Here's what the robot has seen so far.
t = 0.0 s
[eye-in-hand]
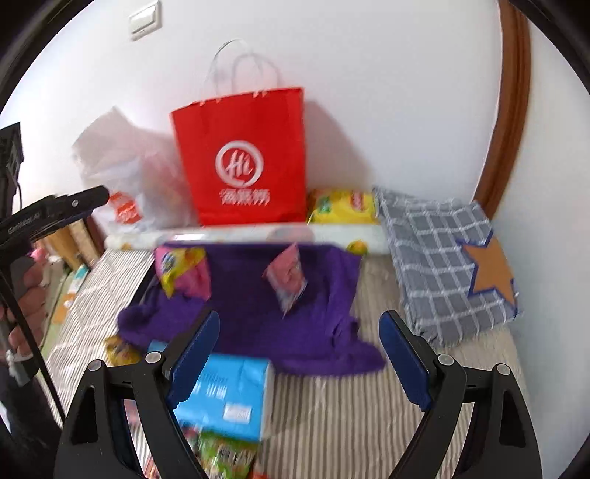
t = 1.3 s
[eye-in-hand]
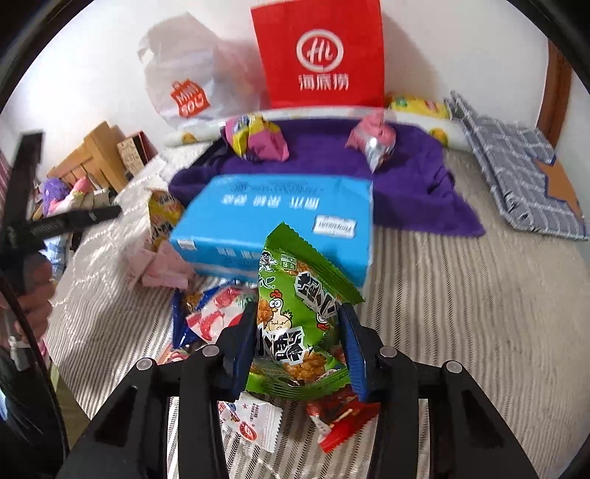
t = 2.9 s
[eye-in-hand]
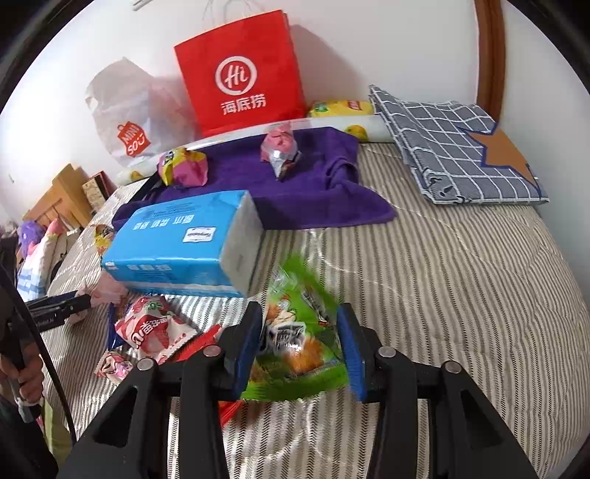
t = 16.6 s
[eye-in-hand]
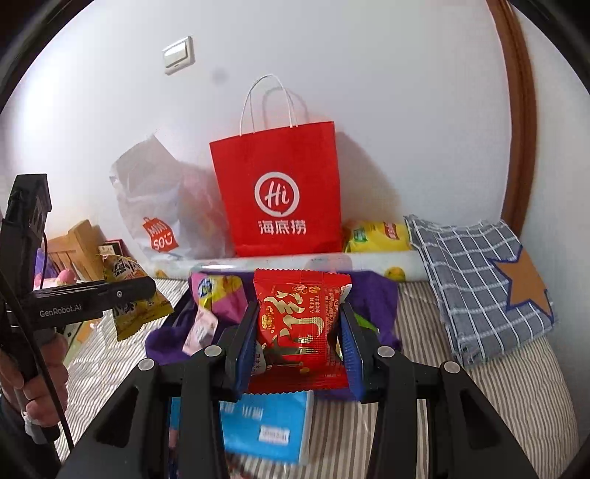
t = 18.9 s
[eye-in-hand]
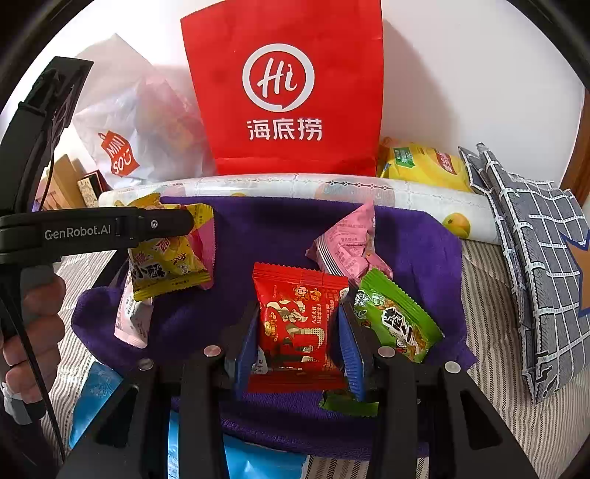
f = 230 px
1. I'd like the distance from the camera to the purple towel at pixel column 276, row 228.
23.8 centimeters, roughly.
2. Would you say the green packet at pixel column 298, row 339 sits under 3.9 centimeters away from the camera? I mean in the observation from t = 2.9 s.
no
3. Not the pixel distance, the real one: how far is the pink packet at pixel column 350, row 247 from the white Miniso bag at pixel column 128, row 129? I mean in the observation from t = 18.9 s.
About 33.5 centimeters.
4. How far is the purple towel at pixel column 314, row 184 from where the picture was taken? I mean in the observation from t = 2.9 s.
Its depth is about 26.5 centimeters.
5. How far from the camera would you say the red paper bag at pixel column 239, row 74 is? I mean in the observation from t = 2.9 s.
31.9 centimeters.
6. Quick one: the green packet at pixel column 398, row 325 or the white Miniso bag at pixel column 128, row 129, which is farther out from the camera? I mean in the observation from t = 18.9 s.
the white Miniso bag
